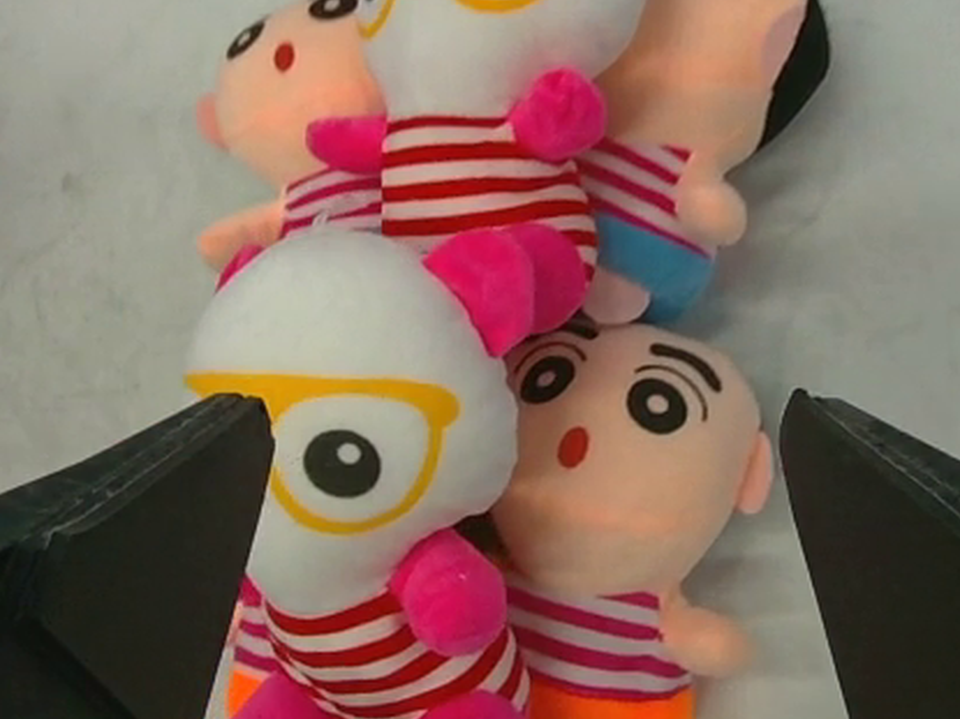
[request] From the camera, which is not to the right of the other, the peach-skinned stuffed toy at (646,447) or the white-headed toy at (387,650)?
[reply] The white-headed toy.
[request] With pixel rows counted downward from the top edge, which has the smaller row number, the white-headed toy at (387,650) or the peach-skinned stuffed toy at (646,447)?
[reply] The peach-skinned stuffed toy.
[request] If the camera were pointing due south, would the peach-skinned stuffed toy at (646,447) be west or east of the white-headed toy at (387,650)?
[reply] West.
[request] Plotting raw top-origin pixel (x, y) centers on a standard y-up chart, which point sits nearer the chart's top, the peach-skinned stuffed toy at (646,447) or the white-headed toy at (387,650)?
[reply] The white-headed toy.
